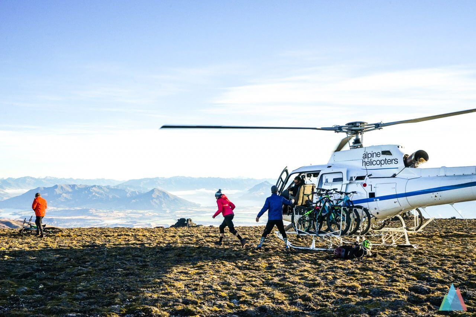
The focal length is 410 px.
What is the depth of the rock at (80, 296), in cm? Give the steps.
Edges: (72, 296), (87, 295)
Physical size ~ 31.1 cm
Size in the image = sqrt((87 - 72)**2 + (296 - 295)**2) = 15 px
Depth = focal length * physical size / size in the image = 410 * 31.1 / 15 = 850.1 cm
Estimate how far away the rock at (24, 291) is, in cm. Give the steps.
Edges: (16, 293), (30, 289)
Physical size ~ 31.9 cm
Size in the image = sqrt((30 - 16)**2 + (293 - 289)**2) = 15 px
Depth = focal length * physical size / size in the image = 410 * 31.9 / 15 = 871.9 cm
